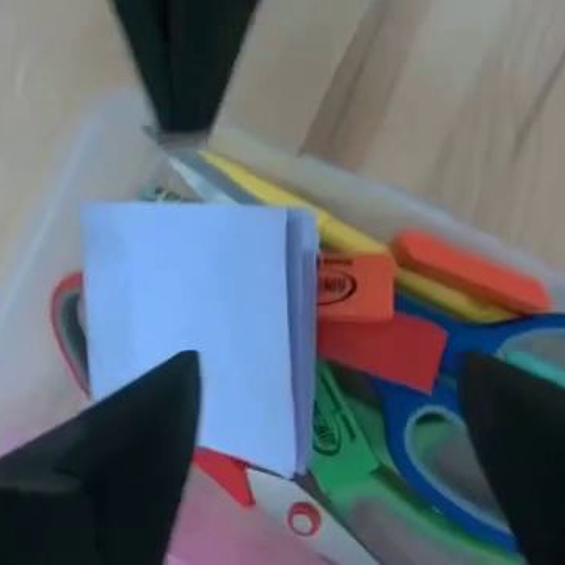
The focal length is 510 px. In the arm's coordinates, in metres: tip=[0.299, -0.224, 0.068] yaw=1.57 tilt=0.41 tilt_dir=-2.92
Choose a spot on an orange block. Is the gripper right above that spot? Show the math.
Orange block: pixel (352, 291)
Spot straight below the gripper: (333, 358)
Error right in the picture ≈ 0.006 m
Error up in the picture ≈ 0.020 m
Picture right, in the arm's axes = (cos(yaw), sin(yaw)) = (cos(1.57), sin(1.57)) = (0.001, 1.000)
Picture up, in the arm's axes = (-sin(yaw), cos(yaw)) = (-1.000, 0.001)
Move = error right × picture right + error up × picture up = 0.006 × (0.001, 1.000) + 0.020 × (-1.000, 0.001) = (-0.020, 0.006) m
Target = tip + move = (0.299, -0.224) + (-0.020, 0.006) = (0.279, -0.218) m
Length of the move = √((-0.020)² + 0.006²) = 0.021 m
Lined up (within 0.02 m)? 0.021 ≥ 0.02, so no
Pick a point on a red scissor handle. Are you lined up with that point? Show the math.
Red scissor handle: pixel (68, 314)
Spot straight below the gripper: (333, 358)
Error right in the picture ≈ -0.097 m
Error up in the picture ≈ 0.013 m
Picture right, in the arm's axes = (cos(yaw), sin(yaw)) = (cos(1.57), sin(1.57)) = (0.001, 1.000)
Picture up, in the arm's axes = (-sin(yaw), cos(yaw)) = (-1.000, 0.001)
Move = error right × picture right + error up × picture up = -0.097 × (0.001, 1.000) + 0.013 × (-1.000, 0.001) = (-0.013, -0.097) m
Target = tip + move = (0.299, -0.224) + (-0.013, -0.097) = (0.286, -0.321) m
Length of the move = √((-0.013)² + (-0.097)²) = 0.098 m
Lined up (within 0.02 m)? 0.098 ≥ 0.02, so no
